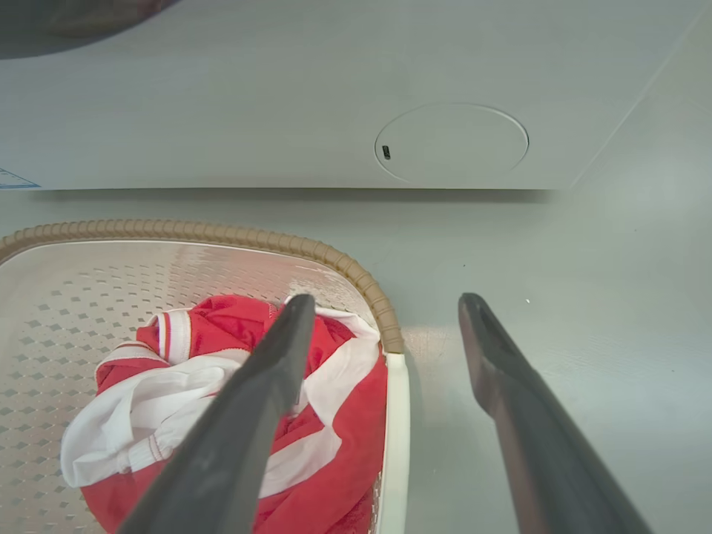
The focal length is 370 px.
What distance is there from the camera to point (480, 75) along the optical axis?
194mm

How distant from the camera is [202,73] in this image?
0.212 m

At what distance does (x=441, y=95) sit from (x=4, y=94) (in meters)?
0.258

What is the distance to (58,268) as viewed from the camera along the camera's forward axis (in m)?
0.268

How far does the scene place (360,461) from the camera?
22.8 cm

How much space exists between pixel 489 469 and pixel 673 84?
1.225 feet

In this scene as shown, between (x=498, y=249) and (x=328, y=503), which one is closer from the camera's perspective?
(x=328, y=503)

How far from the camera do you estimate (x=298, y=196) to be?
1.201 ft

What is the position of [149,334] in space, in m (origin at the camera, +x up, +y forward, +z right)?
(-0.052, 0.296, -0.158)

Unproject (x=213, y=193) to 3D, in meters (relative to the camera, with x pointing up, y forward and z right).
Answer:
(0.073, 0.396, -0.143)

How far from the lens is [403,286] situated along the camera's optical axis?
1.011 feet

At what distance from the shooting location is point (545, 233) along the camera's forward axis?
293 millimetres

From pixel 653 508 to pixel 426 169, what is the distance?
0.293 meters

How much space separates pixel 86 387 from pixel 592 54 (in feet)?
1.350

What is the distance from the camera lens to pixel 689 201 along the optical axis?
0.269m

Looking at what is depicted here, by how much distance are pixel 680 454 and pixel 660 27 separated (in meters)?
0.267

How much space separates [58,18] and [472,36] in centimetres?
17.4

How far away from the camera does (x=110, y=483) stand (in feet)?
0.845

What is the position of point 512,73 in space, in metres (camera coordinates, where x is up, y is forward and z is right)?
(0.102, 0.189, 0.082)

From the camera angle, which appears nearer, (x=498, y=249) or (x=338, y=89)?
(x=338, y=89)

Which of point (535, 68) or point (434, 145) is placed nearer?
point (535, 68)
